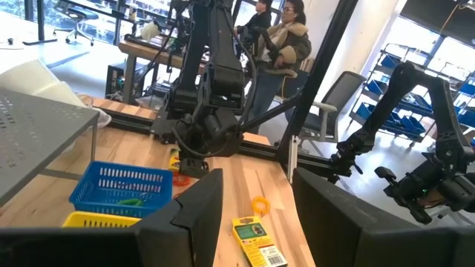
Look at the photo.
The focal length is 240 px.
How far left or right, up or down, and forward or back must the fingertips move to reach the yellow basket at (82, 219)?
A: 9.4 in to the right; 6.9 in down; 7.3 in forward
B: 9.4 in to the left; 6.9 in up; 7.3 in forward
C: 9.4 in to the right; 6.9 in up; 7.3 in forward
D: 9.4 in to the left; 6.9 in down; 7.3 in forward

D

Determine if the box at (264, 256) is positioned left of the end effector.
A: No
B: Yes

A

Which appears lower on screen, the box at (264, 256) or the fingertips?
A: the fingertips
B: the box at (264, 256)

B

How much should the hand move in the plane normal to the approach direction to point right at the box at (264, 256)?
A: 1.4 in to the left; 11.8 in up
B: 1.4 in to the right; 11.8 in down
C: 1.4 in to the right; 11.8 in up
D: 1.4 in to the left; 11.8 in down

B

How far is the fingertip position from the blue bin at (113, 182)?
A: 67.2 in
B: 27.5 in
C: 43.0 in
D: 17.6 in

D

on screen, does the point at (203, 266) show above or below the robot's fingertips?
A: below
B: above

A

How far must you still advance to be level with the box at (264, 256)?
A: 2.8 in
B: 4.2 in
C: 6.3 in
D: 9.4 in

D

